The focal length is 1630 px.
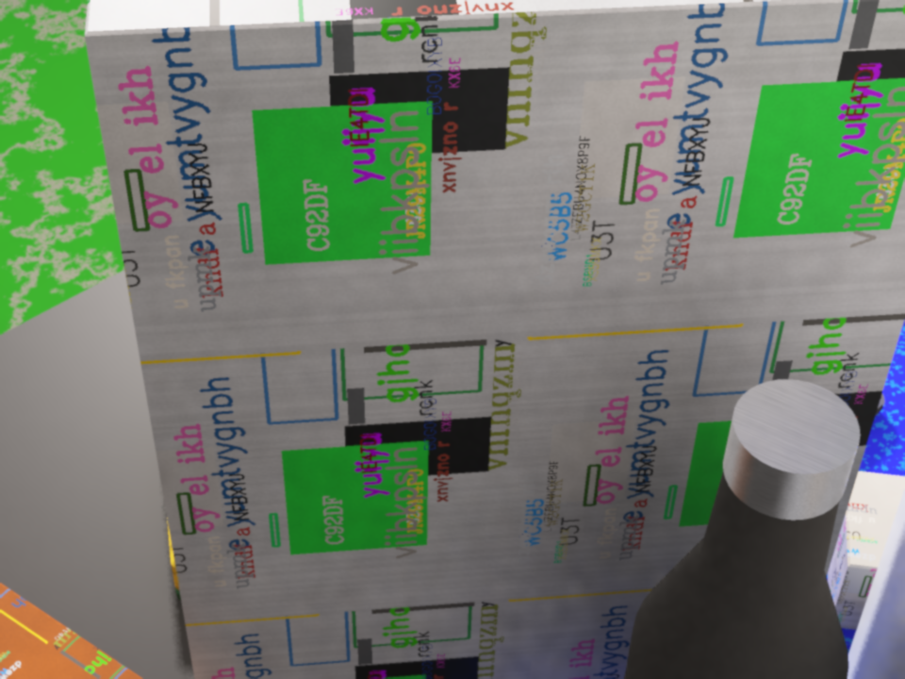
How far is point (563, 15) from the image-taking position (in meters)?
0.37

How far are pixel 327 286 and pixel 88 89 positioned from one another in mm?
1768

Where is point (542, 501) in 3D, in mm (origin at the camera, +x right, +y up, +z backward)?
(28, -50, -501)

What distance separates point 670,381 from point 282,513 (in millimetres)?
123

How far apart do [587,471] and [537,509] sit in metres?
0.02

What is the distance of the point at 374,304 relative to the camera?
43.3 cm

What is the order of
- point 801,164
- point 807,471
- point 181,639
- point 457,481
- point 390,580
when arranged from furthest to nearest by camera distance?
point 181,639 → point 390,580 → point 457,481 → point 801,164 → point 807,471

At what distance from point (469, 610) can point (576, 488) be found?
6.7 centimetres

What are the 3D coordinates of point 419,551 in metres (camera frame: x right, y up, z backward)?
(-0.010, -0.066, -0.512)

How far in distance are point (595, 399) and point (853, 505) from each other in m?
0.19

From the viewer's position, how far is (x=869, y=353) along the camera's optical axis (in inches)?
18.41

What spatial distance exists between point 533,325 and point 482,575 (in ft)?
0.37

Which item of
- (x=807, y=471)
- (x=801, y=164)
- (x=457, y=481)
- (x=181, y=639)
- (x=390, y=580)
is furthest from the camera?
(x=181, y=639)

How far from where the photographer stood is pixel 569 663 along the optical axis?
1.859 feet

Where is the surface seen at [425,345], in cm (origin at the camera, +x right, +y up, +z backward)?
(-0.7, -0.2, -44.7)

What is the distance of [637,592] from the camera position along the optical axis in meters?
0.54

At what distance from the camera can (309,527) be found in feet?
1.63

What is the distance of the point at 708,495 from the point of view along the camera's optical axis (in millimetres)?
507

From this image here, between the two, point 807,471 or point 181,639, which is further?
point 181,639

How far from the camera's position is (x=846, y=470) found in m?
0.38

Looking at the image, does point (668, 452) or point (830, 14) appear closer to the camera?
point (830, 14)

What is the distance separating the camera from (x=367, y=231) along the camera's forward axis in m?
0.41

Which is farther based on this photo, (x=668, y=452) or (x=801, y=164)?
(x=668, y=452)
